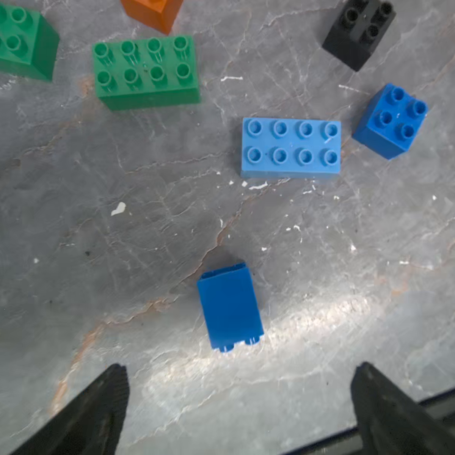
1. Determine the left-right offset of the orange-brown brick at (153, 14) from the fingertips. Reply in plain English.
Compared with the fingertips, the orange-brown brick at (153, 14) sits off to the side by 54 mm to the left.
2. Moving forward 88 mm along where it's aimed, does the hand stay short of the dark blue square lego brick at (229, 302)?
no
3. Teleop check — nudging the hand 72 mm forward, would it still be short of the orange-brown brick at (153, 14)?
yes
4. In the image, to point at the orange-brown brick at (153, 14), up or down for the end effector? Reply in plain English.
In my own camera frame, to point at the orange-brown brick at (153, 14) I have to go up.
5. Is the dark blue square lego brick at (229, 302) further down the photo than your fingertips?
No.
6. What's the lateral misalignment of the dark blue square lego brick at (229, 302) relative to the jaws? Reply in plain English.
The horizontal offset in the image from the tool tip to the dark blue square lego brick at (229, 302) is 5 mm to the left.
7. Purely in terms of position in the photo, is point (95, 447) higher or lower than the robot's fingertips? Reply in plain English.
In the photo, point (95, 447) appears lower than the robot's fingertips.
